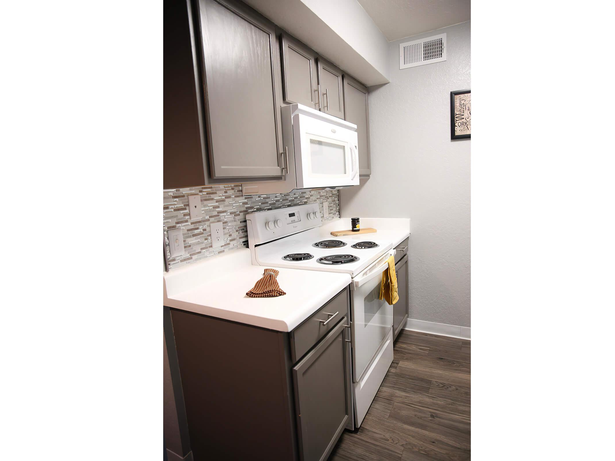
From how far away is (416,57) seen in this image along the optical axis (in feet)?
8.45

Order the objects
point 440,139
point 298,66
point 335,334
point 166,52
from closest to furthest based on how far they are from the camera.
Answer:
point 166,52 < point 335,334 < point 298,66 < point 440,139

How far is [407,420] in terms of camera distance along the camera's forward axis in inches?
71.3

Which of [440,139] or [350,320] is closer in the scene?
[350,320]

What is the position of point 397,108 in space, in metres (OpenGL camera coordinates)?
(0.73, 0.99, -2.71)

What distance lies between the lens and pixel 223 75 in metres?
1.32

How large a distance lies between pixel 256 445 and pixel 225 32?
1.62 meters

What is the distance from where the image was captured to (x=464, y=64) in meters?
2.43

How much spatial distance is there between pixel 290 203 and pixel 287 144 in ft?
2.35

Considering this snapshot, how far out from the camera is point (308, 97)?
188cm

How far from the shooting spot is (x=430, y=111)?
259 cm

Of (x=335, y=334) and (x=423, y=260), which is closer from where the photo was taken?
(x=335, y=334)

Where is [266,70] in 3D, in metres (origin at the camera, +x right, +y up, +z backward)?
(-0.19, 0.74, -1.55)

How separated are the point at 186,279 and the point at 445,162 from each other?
208 cm

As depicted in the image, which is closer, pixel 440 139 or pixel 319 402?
pixel 319 402

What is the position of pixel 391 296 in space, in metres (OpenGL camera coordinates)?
(0.51, -0.40, -2.05)

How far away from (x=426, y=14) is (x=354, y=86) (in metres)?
0.65

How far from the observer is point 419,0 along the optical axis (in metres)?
2.06

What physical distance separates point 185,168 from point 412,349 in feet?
6.99

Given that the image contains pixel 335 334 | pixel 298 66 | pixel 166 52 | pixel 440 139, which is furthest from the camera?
pixel 440 139

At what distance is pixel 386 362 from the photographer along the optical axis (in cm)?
220

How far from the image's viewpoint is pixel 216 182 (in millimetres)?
1322

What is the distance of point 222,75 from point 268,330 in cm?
99
